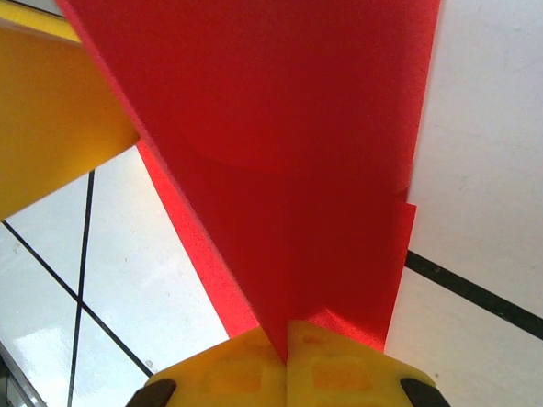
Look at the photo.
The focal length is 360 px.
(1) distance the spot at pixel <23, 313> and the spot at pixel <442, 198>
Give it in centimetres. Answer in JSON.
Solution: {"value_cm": 25.0}
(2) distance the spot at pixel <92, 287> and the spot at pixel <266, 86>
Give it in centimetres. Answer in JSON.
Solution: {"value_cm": 13.4}
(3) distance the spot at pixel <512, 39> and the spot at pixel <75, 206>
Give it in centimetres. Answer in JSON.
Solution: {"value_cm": 17.0}
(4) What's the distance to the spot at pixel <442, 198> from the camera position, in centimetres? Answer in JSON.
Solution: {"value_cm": 7.6}
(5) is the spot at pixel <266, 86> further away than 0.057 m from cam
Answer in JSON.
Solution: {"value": true}
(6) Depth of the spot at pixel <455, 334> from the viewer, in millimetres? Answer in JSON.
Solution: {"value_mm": 78}
